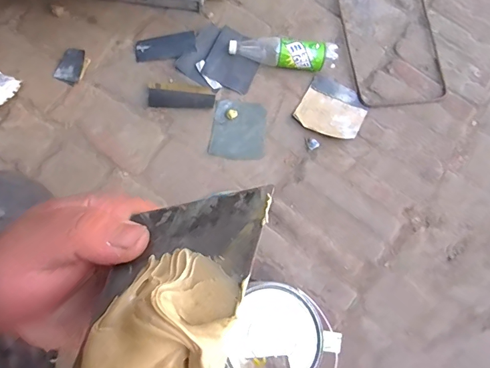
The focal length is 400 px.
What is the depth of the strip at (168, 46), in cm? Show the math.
Edge pixels: (134, 52), (195, 41)
Real span ≈ 13.9 cm
Span in the image = √((195 - 134)² + (52 - 41)²) = 62 px
Depth = focal length × real span / span in the image = 400 × 13.9 / 62 = 89.7 cm
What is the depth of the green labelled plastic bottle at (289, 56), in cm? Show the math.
Edge pixels: (228, 46), (338, 58)
Real span ≈ 24.4 cm
Span in the image = √((338 - 228)² + (58 - 46)²) = 111 px
Depth = focal length × real span / span in the image = 400 × 24.4 / 111 = 87.9 cm
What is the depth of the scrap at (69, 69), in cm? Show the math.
Edge pixels: (78, 49), (64, 82)
Real span ≈ 8.0 cm
Span in the image = √((78 - 64)² + (82 - 49)²) = 36 px
Depth = focal length × real span / span in the image = 400 × 8.0 / 36 = 88.9 cm
